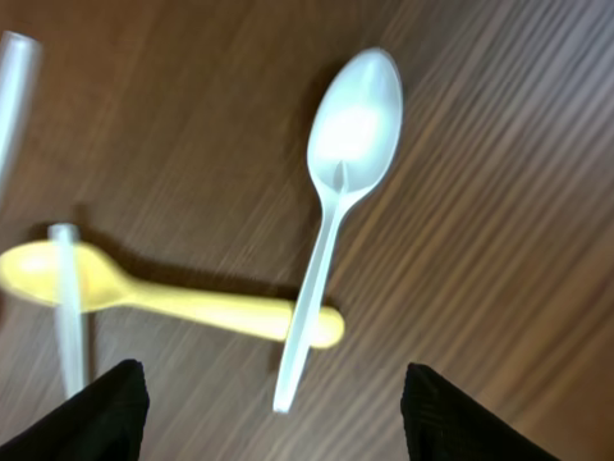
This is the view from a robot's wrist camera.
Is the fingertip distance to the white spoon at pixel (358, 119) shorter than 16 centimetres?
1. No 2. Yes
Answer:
2
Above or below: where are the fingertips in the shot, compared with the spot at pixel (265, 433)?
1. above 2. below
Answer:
1
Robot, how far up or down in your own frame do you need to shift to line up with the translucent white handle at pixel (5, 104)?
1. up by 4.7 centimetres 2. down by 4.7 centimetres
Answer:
1
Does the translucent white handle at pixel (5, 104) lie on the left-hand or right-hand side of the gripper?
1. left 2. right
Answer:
1
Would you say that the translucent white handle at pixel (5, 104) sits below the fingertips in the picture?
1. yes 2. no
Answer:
2
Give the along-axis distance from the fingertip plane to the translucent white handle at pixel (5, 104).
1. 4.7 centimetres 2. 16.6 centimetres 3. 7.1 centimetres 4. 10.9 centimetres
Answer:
4
